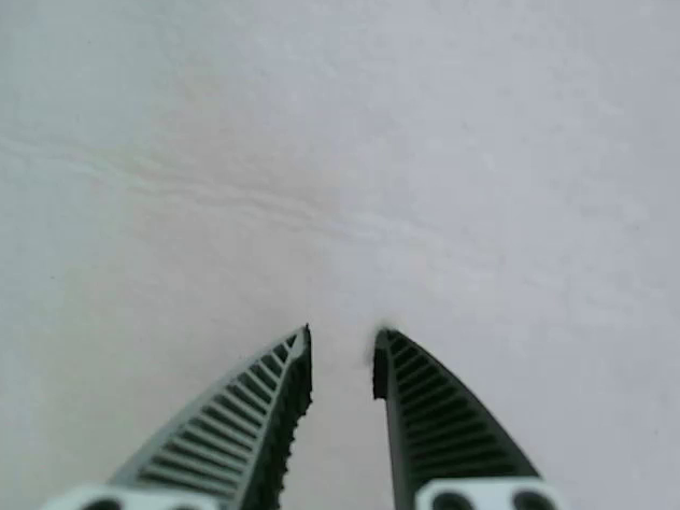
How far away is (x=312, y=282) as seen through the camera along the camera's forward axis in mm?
189

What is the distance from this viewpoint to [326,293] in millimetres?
187

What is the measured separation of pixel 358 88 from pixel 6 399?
22.0 centimetres

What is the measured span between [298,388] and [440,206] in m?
0.089

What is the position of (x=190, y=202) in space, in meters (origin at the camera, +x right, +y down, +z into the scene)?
(-0.062, -0.022, 0.202)

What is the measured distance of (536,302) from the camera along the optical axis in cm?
16.7

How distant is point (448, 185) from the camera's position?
173mm

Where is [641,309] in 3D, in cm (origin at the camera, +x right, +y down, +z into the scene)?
(9.8, 1.8, 15.8)

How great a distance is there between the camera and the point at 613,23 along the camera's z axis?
0.514 feet

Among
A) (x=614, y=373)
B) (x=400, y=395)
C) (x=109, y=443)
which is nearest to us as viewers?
(x=400, y=395)

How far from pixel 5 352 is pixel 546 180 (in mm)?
250

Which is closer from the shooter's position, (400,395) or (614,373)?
(400,395)

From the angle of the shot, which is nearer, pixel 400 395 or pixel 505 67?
pixel 400 395

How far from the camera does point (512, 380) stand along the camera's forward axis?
0.170 metres

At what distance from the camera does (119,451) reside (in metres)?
0.217

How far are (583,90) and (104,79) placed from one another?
0.621 feet

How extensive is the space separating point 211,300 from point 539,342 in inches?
4.99

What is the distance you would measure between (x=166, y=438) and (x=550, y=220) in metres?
0.135

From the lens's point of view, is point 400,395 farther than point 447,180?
No

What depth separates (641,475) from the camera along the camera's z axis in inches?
6.29

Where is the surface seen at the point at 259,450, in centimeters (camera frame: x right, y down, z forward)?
(-1.5, 3.5, 8.8)

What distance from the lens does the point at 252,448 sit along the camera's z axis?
0.294ft

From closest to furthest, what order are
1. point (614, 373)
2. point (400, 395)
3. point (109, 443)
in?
point (400, 395) < point (614, 373) < point (109, 443)
